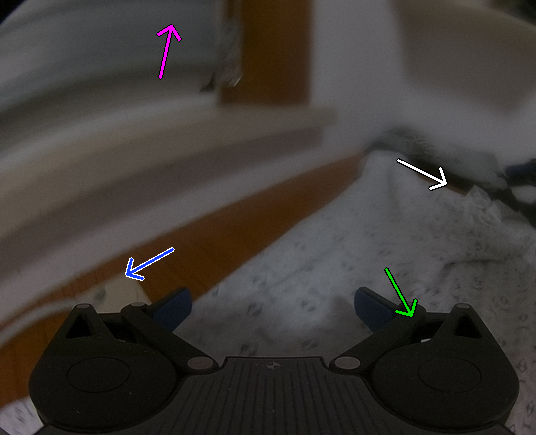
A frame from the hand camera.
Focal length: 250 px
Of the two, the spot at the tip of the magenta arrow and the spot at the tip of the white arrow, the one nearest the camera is the spot at the tip of the magenta arrow.
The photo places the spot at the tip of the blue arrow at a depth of 20.1 centimeters.
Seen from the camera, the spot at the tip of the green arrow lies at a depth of 8.4 centimeters.
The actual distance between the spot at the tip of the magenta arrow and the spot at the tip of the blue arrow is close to 28.8 centimeters.
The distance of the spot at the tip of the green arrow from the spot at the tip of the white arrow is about 49.4 centimeters.
